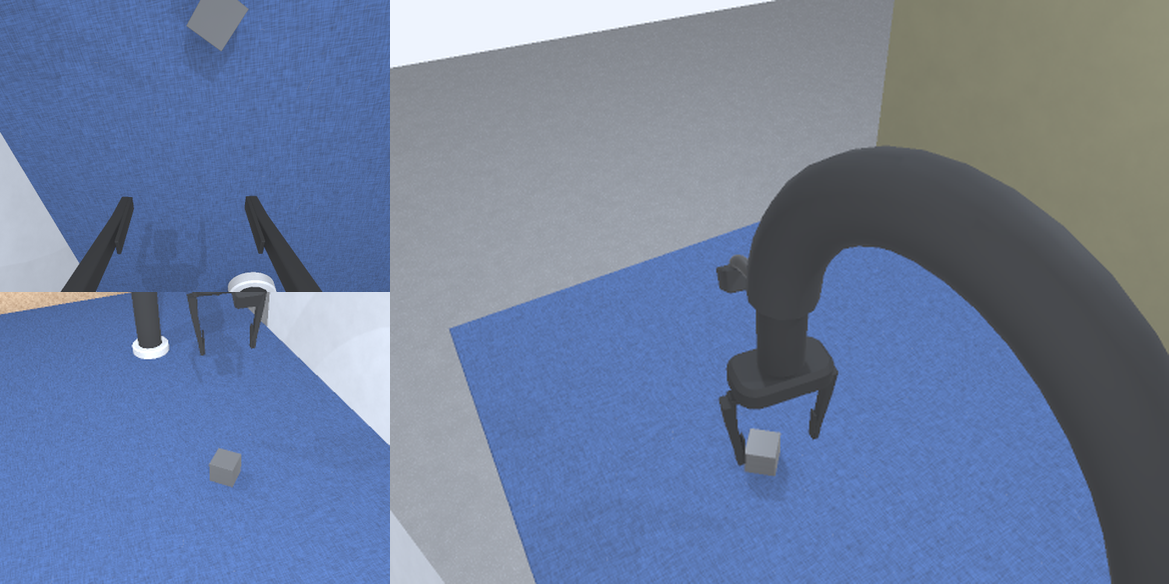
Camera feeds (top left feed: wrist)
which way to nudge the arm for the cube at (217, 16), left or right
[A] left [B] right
B
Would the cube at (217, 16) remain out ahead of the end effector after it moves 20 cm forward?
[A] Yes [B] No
B
